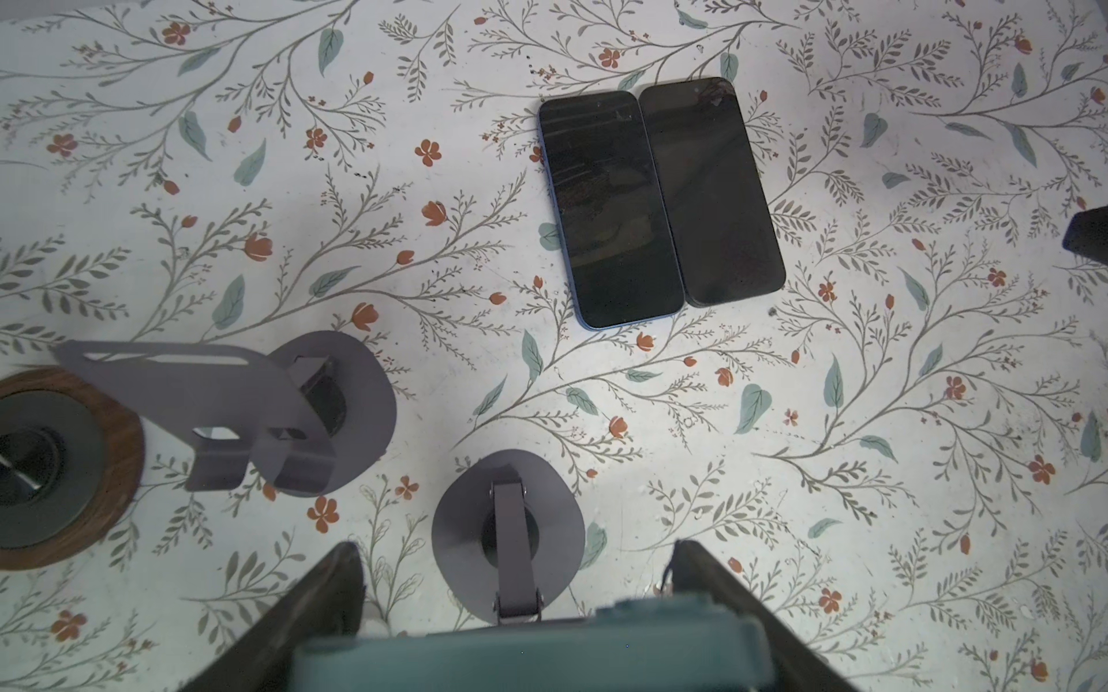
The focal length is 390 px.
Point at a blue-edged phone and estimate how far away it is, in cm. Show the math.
Pixel: (621, 258)
Edge pixels: (585, 94), (634, 322)
Apparent size = √((634 - 585)² + (322 - 94)²) = 233 px
Physical size ≈ 14.7 cm
Distance = focal length × physical size / apparent size = 390 × 14.7 / 233 = 24.6 cm
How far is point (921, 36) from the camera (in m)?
0.309
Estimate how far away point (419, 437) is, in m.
0.225
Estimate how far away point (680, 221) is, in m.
0.255
